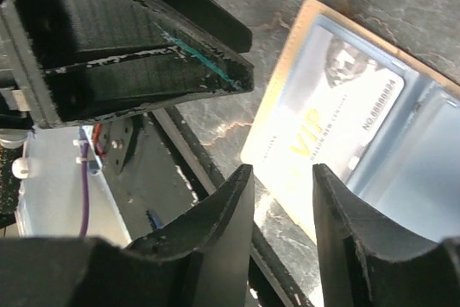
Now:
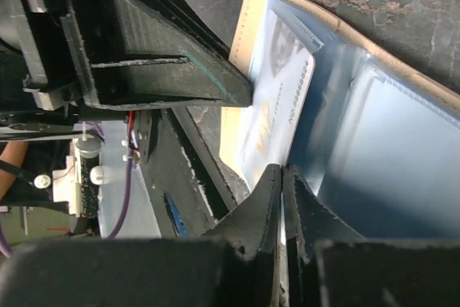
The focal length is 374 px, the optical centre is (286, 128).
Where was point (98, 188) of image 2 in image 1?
[20, 181]
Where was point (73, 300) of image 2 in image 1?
on the gripper
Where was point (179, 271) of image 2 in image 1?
on the gripper
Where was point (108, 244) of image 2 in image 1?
on the gripper
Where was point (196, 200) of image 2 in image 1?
hidden
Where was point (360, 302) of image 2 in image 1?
on the gripper
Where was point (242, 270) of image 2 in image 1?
on the gripper
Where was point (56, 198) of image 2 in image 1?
out of view
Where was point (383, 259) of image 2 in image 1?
on the gripper
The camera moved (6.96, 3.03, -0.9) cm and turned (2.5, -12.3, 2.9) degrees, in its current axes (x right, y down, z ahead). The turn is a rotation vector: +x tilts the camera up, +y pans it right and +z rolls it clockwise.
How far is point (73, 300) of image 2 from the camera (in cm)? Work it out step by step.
Same point in image 1: it moves with the camera, so can't triangulate
Depth ≈ 3.1 cm
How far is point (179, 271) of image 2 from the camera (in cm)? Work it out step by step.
Same point in image 1: it moves with the camera, so can't triangulate
Depth ≈ 3.2 cm
